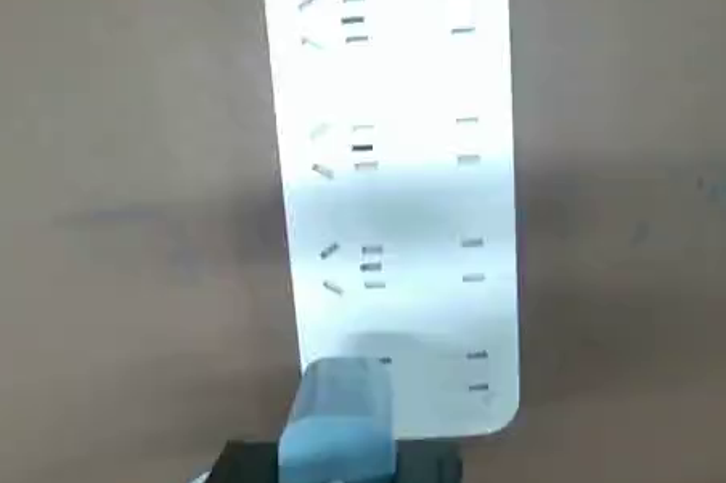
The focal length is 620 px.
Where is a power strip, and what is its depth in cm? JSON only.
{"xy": [389, 161], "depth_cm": 22.3}
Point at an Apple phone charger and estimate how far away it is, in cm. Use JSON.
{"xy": [338, 442], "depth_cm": 13.3}
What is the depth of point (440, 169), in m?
0.223
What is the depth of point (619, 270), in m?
0.242
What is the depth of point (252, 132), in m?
0.233
